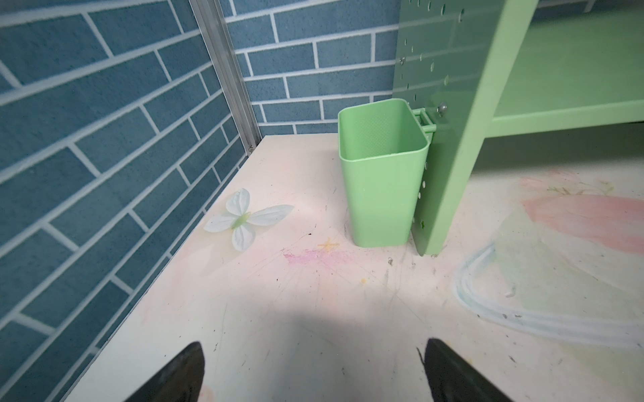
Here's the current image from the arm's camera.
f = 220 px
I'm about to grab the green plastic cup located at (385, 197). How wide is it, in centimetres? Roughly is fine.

6

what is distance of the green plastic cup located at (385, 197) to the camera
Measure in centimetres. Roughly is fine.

18

